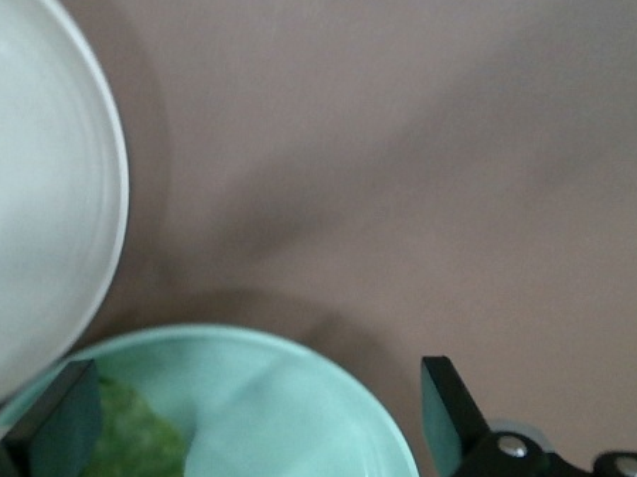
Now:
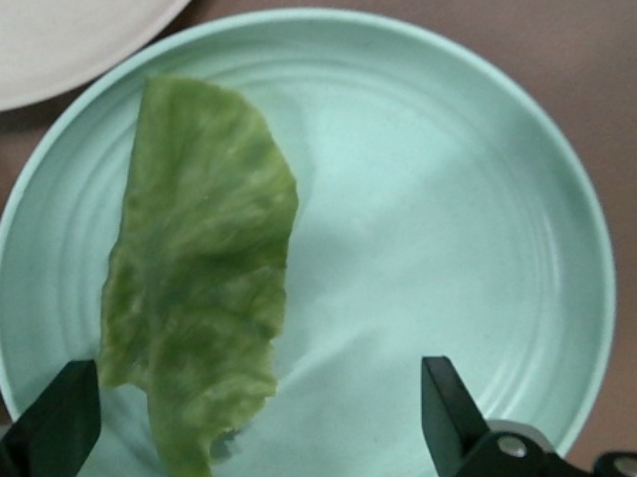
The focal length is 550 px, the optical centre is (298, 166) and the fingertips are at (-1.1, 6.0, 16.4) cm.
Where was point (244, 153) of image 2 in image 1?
[137, 423]
